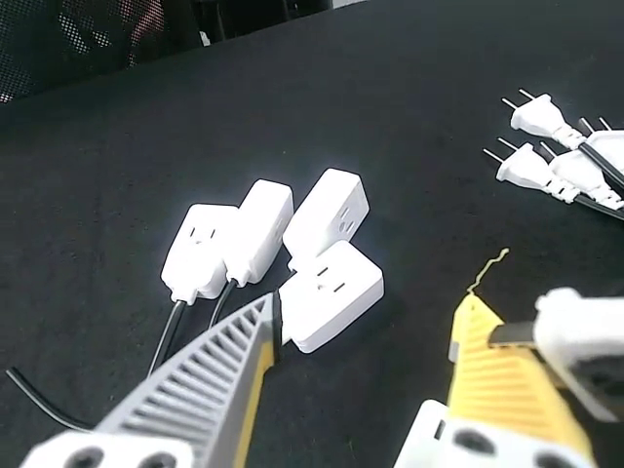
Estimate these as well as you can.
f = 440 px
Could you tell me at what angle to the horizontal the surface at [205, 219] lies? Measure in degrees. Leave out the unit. 4
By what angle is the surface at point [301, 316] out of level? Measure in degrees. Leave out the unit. 6
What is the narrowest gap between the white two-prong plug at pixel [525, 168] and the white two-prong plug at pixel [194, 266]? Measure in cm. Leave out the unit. 15.9
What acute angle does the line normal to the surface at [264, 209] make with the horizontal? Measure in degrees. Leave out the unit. 90
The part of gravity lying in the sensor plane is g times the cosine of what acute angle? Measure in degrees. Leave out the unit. 48
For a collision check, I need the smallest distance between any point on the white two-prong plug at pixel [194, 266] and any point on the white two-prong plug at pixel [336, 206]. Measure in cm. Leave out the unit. 3.4
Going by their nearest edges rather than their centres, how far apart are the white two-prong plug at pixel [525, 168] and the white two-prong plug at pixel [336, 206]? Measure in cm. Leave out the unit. 8.5
